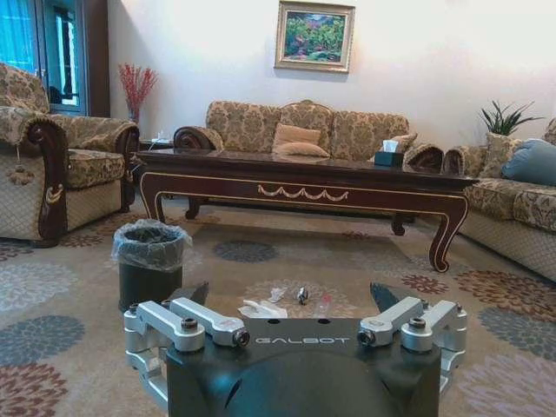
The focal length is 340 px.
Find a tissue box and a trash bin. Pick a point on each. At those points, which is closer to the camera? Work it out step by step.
Tissue box: pixel (383, 158), depth: about 201.8 cm
Trash bin: pixel (148, 249), depth: about 110.1 cm
Comparison: 110.1 < 201.8
Answer: trash bin
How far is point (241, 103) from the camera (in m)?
3.500
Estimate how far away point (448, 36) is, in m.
3.497
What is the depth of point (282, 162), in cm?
168.6
